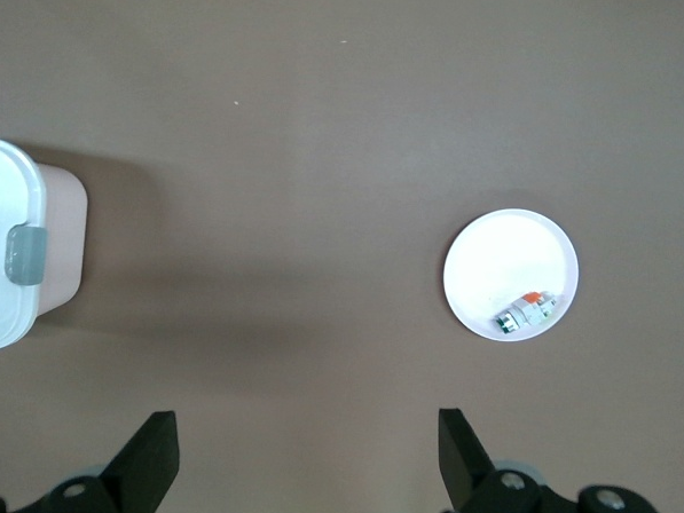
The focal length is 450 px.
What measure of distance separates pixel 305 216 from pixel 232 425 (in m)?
0.330

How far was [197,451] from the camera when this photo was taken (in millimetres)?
664

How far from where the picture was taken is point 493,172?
2.017 feet

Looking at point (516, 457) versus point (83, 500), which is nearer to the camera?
point (83, 500)

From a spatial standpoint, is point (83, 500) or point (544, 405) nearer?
point (83, 500)

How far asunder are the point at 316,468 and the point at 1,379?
492 millimetres

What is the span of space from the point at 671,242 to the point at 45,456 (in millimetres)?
975

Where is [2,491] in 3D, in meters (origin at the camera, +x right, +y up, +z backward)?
(-0.522, -0.363, -0.672)

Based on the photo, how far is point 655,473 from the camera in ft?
2.167

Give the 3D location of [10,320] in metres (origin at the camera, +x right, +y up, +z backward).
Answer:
(-0.371, -0.071, -0.488)

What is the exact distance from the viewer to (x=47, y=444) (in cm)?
66.4

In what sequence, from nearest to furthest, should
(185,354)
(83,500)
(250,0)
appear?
1. (83,500)
2. (250,0)
3. (185,354)

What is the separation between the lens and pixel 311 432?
0.659 m

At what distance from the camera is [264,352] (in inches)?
25.42

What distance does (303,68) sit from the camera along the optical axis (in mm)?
602

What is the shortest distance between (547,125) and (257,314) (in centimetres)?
48.3

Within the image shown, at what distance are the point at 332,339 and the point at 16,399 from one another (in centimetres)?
48.7

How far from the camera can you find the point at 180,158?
616mm

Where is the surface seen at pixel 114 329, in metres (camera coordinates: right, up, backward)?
(-0.335, -0.107, -0.644)

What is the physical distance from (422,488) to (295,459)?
7.76 inches

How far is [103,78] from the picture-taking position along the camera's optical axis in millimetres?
605

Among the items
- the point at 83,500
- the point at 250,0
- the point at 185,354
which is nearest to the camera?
the point at 83,500
